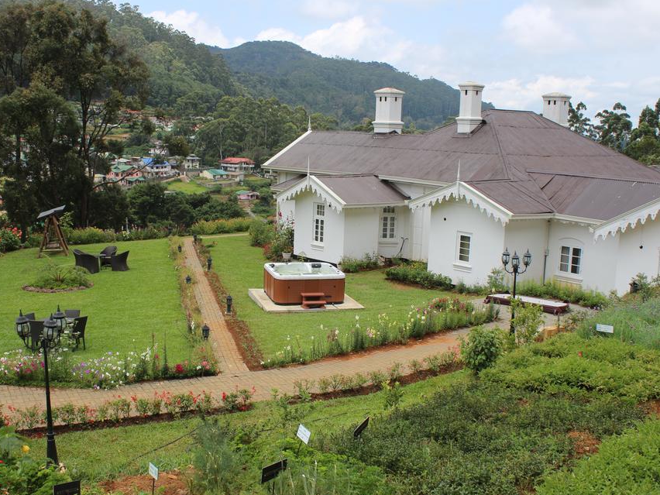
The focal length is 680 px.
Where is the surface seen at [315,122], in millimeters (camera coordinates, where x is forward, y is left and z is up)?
(78622, 1671, 14480)

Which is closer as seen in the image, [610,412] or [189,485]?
[189,485]

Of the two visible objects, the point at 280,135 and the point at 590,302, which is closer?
the point at 590,302

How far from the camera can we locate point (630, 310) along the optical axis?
1373 cm

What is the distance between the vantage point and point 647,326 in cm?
1254

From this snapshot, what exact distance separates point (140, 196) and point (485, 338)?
34.1m

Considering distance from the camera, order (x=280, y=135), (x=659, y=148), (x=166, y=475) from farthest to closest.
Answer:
(x=280, y=135) → (x=659, y=148) → (x=166, y=475)

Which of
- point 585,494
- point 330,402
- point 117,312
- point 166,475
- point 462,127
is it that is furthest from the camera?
point 462,127

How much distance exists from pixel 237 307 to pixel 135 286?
434 cm

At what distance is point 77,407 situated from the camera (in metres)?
10.7

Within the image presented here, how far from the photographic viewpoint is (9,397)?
37.3 feet

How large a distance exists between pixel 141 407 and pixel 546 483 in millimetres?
6137

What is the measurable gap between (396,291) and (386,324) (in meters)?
5.29

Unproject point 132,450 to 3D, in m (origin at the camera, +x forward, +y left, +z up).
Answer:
(9.34, 2.75, -2.82)

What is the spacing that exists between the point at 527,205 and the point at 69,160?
22068mm

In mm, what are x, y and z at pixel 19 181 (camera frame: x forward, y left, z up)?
(30995, 14350, 3047)

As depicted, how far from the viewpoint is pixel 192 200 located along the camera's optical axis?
4858 centimetres

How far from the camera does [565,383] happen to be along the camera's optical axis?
34.5ft

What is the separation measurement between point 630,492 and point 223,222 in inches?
1152

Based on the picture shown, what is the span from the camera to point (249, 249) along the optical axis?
28.7 m

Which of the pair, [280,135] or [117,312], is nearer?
[117,312]

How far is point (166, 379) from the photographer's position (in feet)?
41.0

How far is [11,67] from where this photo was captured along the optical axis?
115 ft
